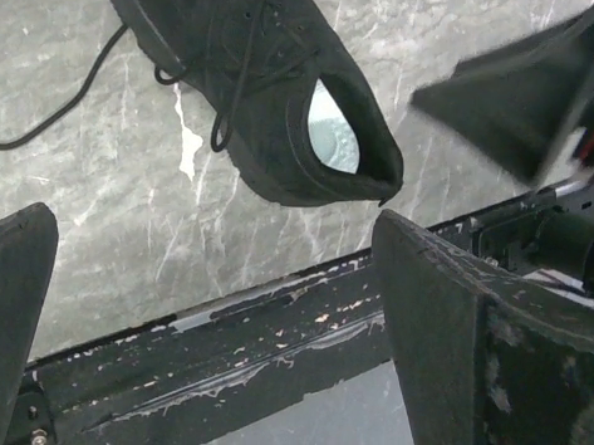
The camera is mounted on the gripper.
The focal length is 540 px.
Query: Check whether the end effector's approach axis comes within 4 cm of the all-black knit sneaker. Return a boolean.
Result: false
